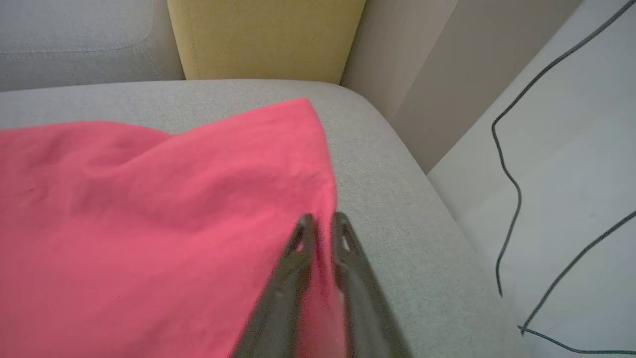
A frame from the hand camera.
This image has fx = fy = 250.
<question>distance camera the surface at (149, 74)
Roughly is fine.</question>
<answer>41 cm</answer>
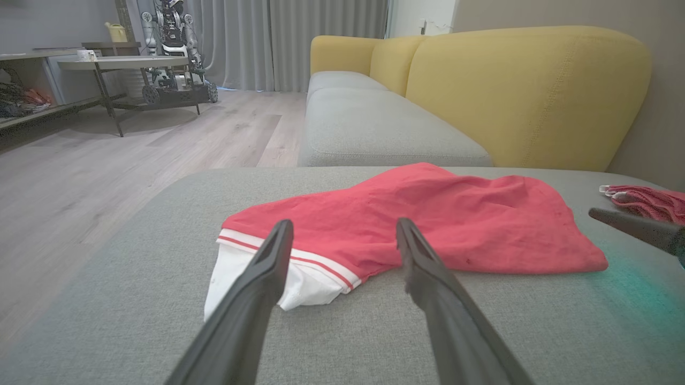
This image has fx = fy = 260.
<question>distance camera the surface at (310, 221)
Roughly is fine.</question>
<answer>29 cm</answer>
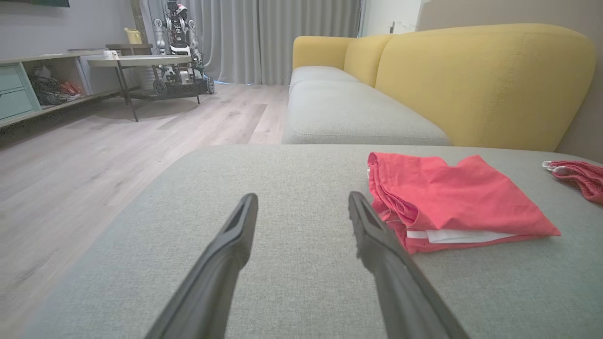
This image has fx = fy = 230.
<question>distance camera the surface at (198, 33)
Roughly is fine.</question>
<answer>334 cm</answer>
